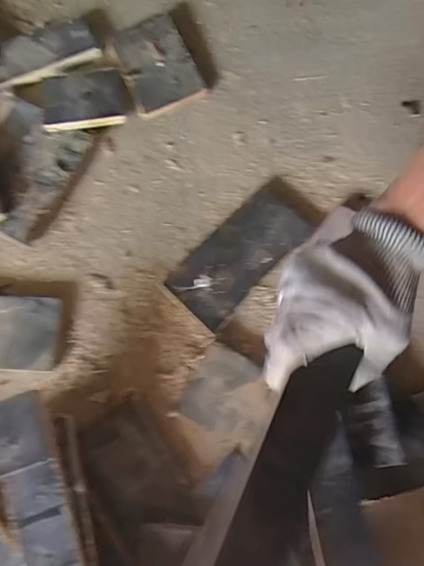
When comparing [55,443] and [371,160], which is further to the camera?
[371,160]

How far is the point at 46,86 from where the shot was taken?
540mm

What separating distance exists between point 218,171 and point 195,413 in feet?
0.952

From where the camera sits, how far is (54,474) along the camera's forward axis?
39.5 cm

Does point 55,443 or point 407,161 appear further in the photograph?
point 407,161

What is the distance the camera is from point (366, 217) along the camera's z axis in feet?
1.114

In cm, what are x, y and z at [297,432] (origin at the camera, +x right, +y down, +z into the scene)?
(8.7, 15.2, 43.8)

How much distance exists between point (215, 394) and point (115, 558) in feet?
0.598

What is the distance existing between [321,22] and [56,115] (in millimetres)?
377

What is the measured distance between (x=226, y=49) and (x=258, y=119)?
113 mm

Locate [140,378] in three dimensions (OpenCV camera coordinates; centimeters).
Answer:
(-7.9, 10.6, 47.2)

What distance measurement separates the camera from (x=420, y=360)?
48.0cm

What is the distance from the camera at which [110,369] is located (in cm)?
47.6

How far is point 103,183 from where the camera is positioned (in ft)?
1.743

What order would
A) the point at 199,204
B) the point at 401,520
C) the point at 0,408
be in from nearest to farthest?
the point at 0,408 < the point at 401,520 < the point at 199,204

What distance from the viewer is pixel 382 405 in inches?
17.15

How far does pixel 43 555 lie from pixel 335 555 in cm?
26.1

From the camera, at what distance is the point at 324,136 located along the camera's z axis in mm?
545

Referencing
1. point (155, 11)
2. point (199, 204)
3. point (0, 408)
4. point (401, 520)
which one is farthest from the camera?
point (155, 11)

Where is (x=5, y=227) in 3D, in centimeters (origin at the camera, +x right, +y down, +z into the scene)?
(-24.0, -6.4, 49.7)

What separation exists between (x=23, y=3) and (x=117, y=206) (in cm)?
33.3

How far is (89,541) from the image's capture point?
40.7 cm
